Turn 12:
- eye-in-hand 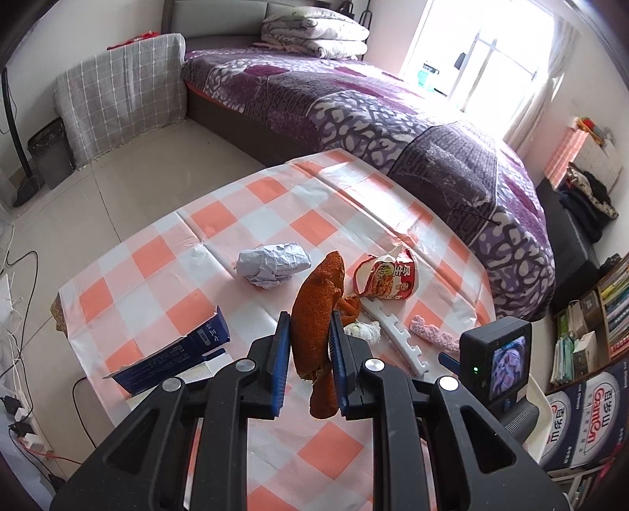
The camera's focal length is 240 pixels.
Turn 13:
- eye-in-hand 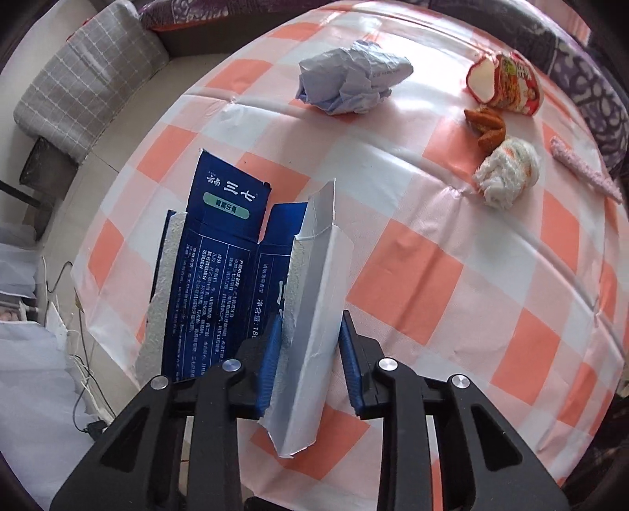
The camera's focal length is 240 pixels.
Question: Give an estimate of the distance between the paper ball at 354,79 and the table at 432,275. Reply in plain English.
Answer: I'd say 13.0 cm.

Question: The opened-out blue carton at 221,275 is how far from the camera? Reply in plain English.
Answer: 12.0 cm.

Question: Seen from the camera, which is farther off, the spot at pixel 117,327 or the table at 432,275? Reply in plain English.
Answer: The spot at pixel 117,327 is further away.

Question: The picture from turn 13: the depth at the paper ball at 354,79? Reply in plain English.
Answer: That's 11.9 cm.

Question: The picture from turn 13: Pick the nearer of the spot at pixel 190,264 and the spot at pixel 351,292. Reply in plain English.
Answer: The spot at pixel 190,264 is in front.

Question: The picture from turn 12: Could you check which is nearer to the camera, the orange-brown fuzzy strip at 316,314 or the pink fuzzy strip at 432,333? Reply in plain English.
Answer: The orange-brown fuzzy strip is closer to the camera.

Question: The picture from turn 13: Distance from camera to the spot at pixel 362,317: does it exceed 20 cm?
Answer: No

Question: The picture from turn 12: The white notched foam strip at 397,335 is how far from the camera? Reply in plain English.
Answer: It's about 28.9 cm away.

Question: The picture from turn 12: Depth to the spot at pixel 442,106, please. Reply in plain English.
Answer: Roughly 105.6 cm from the viewpoint.

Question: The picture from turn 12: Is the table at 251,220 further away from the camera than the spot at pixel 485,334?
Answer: Yes

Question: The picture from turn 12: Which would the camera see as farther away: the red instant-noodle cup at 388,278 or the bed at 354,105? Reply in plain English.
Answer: The bed lies farther out.

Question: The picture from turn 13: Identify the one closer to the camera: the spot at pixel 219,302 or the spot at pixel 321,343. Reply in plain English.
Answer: Looks like the spot at pixel 321,343.

